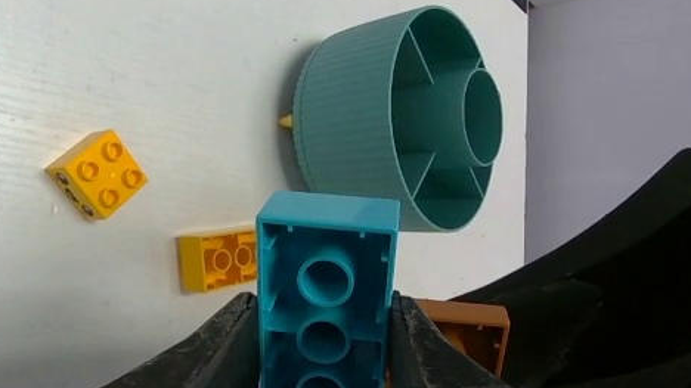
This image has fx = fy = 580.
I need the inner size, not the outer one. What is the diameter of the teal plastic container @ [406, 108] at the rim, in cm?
Approximately 5.9 centimeters.
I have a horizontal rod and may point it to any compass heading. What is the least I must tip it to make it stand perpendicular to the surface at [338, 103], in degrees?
Approximately 3 degrees.
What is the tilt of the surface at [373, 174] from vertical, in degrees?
Approximately 1 degree.
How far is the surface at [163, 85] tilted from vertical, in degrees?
Approximately 90 degrees.
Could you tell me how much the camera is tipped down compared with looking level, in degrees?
Approximately 38 degrees.
